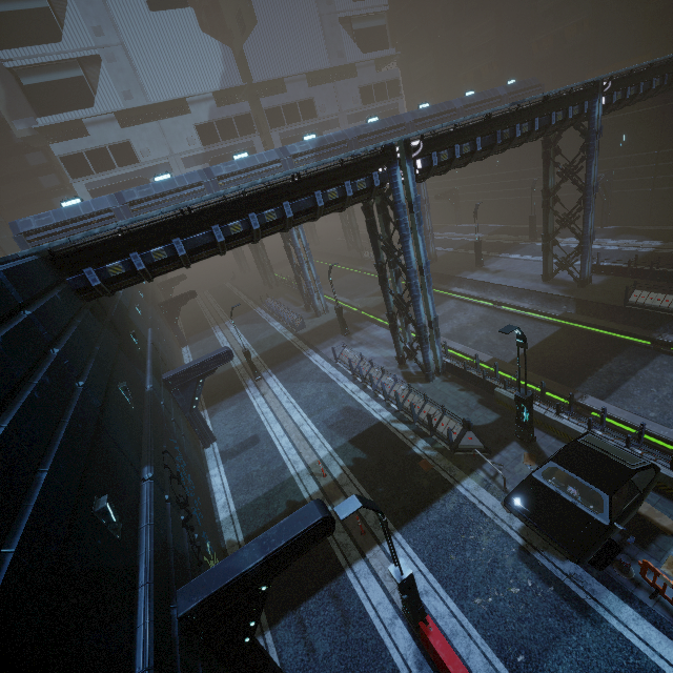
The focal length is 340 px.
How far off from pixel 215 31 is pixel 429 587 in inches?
3268

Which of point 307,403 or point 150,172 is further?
point 150,172

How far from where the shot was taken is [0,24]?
34.2 metres

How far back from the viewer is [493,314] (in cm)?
2542

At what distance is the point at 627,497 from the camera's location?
31.9 feet

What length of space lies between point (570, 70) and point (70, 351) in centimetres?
5842

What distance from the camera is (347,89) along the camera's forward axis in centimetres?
5100

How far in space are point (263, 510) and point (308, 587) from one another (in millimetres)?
3951

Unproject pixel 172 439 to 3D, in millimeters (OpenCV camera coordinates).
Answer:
(-6461, 4051, 13297)

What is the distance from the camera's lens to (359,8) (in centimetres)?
4834

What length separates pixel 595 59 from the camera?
3875 cm

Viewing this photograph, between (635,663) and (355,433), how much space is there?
11.2 meters

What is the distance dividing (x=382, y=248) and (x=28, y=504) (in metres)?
15.5

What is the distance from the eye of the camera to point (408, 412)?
1694 centimetres

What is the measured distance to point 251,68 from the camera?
4453cm

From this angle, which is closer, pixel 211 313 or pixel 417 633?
pixel 417 633

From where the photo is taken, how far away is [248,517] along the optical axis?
14281 millimetres

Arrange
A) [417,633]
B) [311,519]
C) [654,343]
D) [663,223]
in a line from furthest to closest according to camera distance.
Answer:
[663,223] → [654,343] → [417,633] → [311,519]

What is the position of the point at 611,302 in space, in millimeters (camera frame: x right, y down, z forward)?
(16995, -2112, 20797)

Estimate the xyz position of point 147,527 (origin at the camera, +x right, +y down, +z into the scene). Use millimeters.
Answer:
(-4306, 4354, 7676)

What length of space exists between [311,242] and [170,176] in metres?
40.4

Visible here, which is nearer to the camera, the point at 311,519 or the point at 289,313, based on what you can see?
the point at 311,519

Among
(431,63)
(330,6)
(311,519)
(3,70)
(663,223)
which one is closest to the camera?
(311,519)
